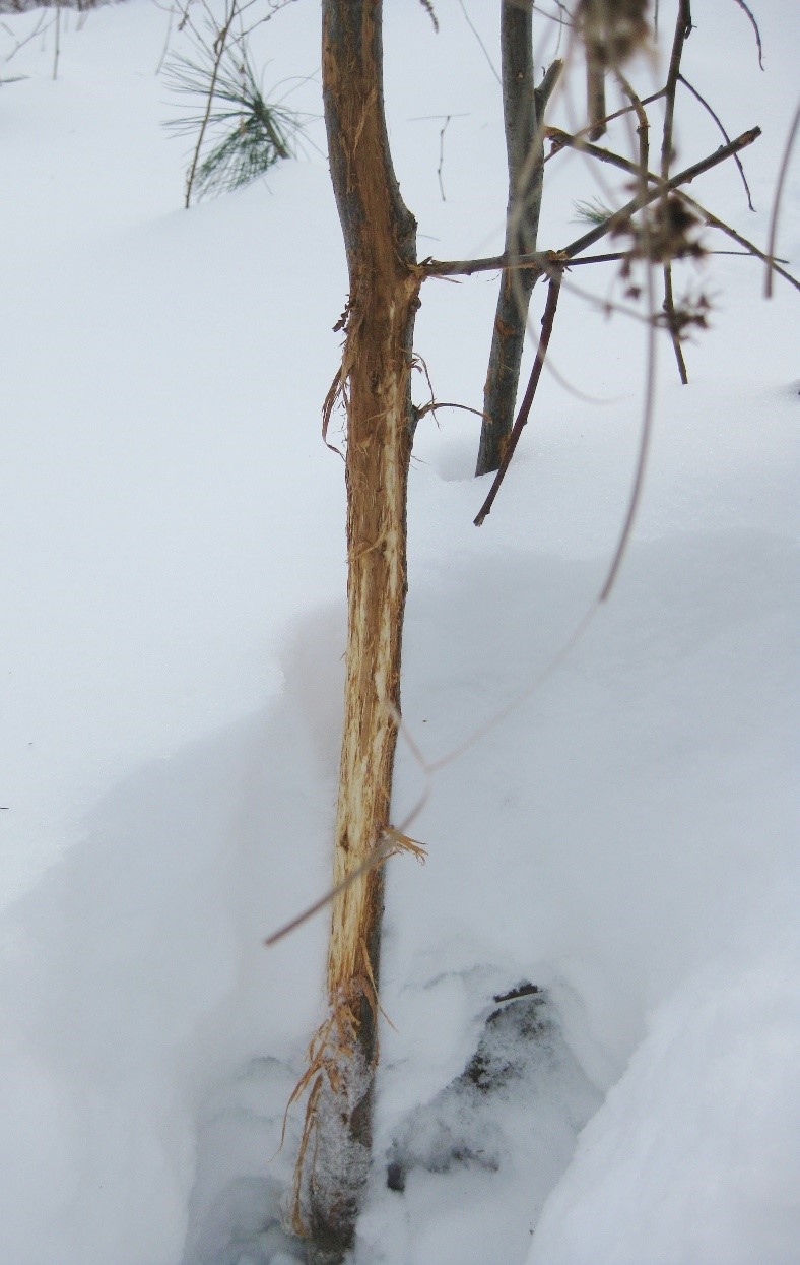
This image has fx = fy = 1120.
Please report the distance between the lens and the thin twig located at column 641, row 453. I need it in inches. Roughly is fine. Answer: 15
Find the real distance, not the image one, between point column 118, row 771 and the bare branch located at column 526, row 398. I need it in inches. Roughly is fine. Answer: 15
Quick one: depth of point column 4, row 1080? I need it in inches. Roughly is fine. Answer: 27
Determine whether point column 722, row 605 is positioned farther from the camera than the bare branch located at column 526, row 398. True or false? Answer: True
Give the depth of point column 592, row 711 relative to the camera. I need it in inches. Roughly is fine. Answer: 35
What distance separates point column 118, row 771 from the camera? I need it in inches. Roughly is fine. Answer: 31
